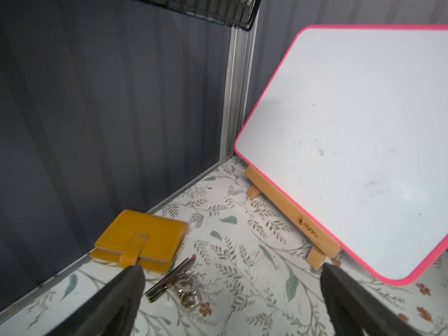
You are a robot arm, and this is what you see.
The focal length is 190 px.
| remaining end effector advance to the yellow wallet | 13 cm. |
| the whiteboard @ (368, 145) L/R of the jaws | Right. |
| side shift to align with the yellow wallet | 12 cm to the left. |
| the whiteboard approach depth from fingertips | 18 cm. |
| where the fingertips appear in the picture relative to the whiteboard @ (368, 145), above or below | Below. |
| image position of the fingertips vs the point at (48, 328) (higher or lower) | Higher. |
